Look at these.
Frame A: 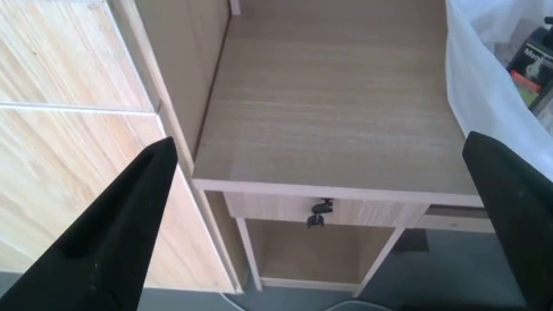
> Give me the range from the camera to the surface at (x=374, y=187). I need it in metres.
0.446 m
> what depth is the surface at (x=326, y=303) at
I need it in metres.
1.038 m
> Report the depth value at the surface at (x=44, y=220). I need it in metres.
0.652 m
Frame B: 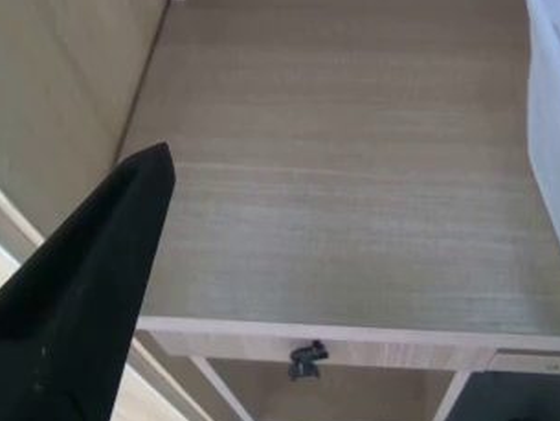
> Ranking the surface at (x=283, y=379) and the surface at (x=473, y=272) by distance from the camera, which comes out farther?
the surface at (x=283, y=379)
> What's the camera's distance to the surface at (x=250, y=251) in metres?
0.447 m
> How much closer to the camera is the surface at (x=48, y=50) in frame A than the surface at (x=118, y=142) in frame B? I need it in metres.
0.193 m
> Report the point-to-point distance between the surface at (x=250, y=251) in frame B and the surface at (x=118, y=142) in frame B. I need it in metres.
0.153 m
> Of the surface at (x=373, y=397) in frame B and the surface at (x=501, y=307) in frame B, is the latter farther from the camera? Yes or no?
no
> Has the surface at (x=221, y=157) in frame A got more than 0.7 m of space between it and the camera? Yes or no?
no
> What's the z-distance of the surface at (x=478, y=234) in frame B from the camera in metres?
0.437 m
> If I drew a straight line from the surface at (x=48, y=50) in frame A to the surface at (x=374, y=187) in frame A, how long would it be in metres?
0.358 m
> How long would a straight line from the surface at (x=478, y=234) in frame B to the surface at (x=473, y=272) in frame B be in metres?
0.032 m
